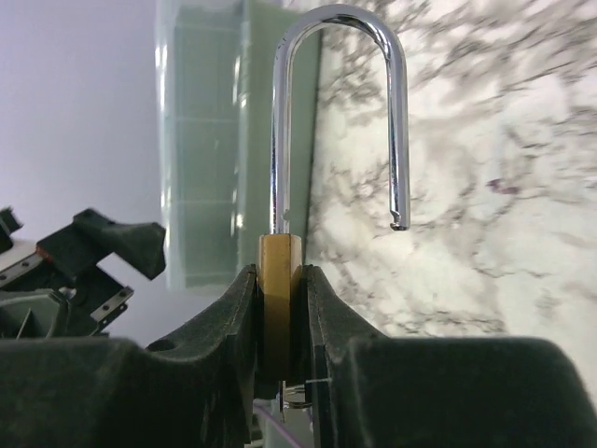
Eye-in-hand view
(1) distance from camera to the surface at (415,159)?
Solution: The distance from the camera to the surface at (415,159) is 32.7 cm.
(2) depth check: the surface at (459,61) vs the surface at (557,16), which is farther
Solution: Of the surface at (459,61) and the surface at (557,16), the more distant from the viewpoint is the surface at (459,61).
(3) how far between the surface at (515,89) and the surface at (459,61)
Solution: The distance of the surface at (515,89) from the surface at (459,61) is about 5.9 cm.
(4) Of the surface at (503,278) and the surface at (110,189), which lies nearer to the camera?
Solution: Weighing the surface at (503,278) against the surface at (110,189) for camera distance, the nearer is the surface at (503,278).
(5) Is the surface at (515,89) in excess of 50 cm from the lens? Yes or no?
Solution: no
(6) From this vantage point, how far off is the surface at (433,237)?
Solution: The z-distance from the camera to the surface at (433,237) is 30.8 cm.
